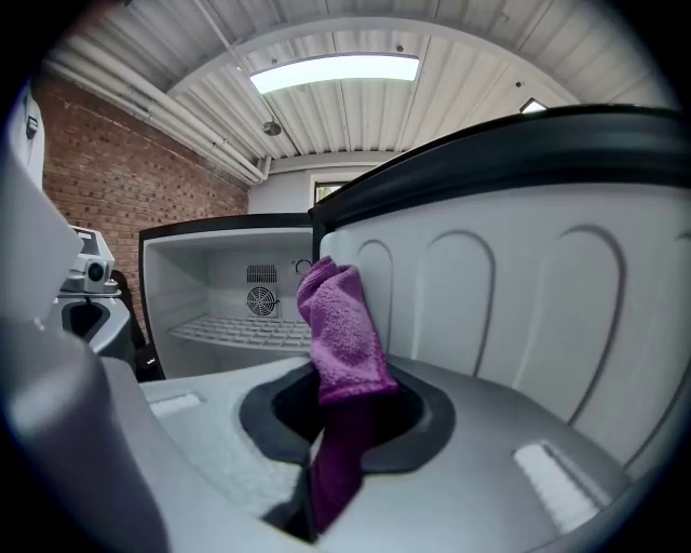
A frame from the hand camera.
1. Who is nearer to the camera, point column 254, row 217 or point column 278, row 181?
Point column 254, row 217
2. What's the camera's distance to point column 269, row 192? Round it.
About 2.4 metres
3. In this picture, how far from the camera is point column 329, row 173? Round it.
About 2.3 metres
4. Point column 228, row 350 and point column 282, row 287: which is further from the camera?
Point column 282, row 287
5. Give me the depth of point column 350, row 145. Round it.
About 2.0 metres
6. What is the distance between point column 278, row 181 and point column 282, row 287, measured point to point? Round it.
About 2.7 metres
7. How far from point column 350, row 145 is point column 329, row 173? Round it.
About 0.5 metres
